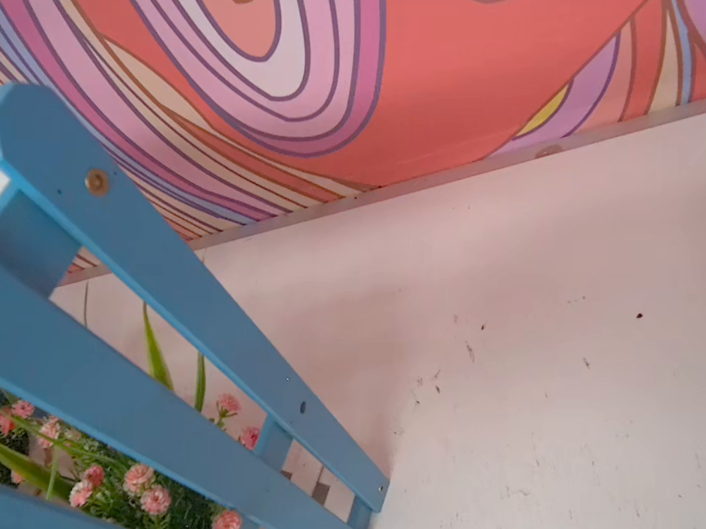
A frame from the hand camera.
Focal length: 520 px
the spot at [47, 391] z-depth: 0.12 metres
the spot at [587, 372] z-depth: 0.34 metres
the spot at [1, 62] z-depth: 0.45 metres
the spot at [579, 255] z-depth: 0.39 metres
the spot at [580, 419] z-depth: 0.32 metres
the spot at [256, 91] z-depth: 0.46 metres
